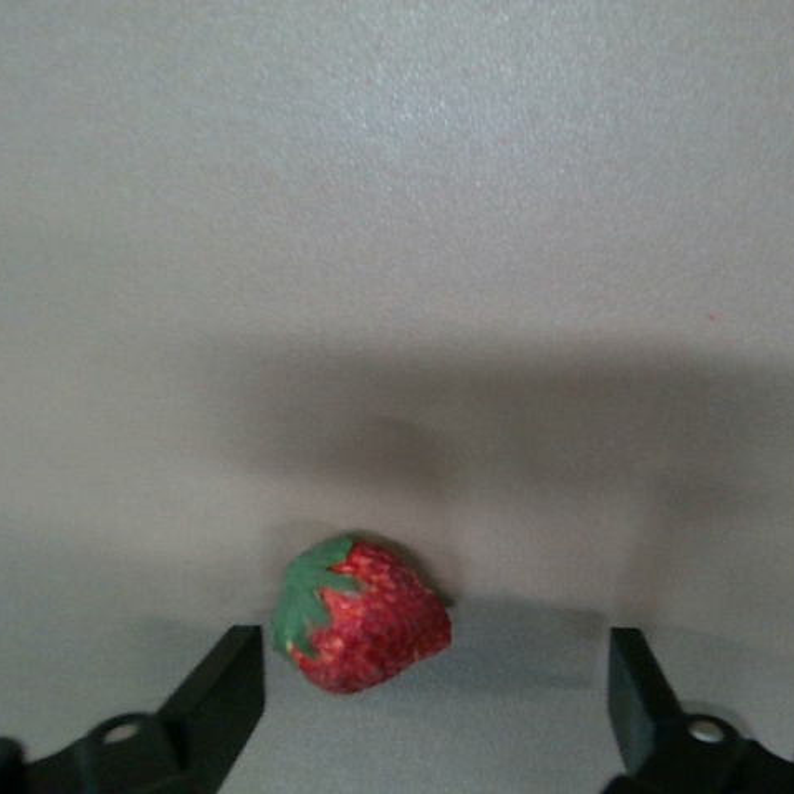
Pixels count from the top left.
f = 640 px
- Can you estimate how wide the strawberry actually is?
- Close to 32 mm.
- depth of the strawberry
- Estimated at 130 mm.
